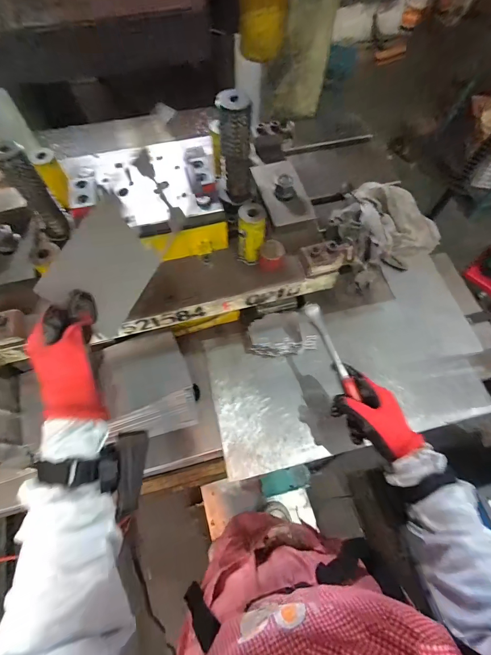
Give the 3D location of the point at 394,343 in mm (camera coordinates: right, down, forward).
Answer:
(296, 32, 641)

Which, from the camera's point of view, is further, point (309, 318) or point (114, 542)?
point (309, 318)

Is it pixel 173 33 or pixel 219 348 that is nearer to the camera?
pixel 219 348

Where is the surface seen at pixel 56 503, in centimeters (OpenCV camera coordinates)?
(-16.5, 15.3, 28.0)

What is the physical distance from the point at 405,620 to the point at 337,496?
113.6 centimetres

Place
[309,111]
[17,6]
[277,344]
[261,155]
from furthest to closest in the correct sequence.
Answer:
[309,111]
[261,155]
[277,344]
[17,6]

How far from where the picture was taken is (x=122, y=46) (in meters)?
1.052

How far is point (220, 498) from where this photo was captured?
1256 millimetres

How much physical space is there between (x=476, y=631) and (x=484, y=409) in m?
0.372

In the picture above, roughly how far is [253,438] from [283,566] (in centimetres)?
18.8

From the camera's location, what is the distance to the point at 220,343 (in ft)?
2.080

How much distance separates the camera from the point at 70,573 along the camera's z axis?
271 mm

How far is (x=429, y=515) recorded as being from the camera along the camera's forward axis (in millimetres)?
378

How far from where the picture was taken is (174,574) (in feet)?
3.922

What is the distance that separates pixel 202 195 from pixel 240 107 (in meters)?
0.129

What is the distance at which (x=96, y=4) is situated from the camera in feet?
0.850

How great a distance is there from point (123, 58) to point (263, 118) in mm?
577

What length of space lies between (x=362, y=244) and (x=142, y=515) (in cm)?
121.3

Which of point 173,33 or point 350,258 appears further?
point 173,33

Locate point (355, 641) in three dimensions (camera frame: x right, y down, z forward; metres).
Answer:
(0.074, 0.211, 0.216)

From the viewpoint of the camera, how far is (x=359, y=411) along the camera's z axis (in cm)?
43.1

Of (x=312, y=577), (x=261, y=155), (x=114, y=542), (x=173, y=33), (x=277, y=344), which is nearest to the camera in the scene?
(x=114, y=542)

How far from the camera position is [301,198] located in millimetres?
601
